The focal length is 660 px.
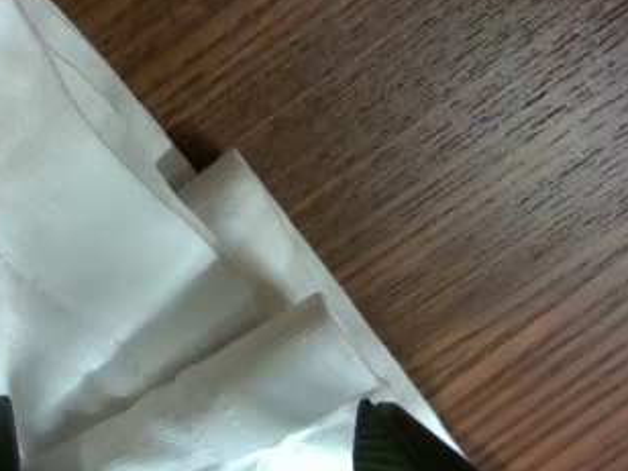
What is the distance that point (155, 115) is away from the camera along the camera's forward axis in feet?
0.342

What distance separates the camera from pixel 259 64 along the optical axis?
10.6 cm

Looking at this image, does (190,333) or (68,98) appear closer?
(68,98)

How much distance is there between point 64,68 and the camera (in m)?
0.090

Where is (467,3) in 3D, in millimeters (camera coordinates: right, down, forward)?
(25, -38, 112)

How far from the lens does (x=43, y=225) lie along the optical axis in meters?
0.099

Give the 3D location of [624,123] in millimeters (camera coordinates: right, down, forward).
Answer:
(55, -21, 129)

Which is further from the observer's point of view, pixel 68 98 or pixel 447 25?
pixel 447 25

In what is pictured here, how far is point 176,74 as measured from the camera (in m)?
0.103

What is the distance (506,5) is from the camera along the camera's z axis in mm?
114

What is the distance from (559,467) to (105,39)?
13.2cm

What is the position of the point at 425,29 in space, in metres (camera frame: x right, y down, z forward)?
(0.018, -0.034, 0.112)

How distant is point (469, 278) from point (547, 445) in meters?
0.047

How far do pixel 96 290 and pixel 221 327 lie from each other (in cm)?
2.2

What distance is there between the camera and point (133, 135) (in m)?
0.099

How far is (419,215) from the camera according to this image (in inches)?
4.90

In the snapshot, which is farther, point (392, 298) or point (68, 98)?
point (392, 298)

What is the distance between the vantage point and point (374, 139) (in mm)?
117

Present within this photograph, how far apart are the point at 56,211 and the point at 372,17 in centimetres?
5.9

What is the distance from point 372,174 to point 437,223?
0.017m
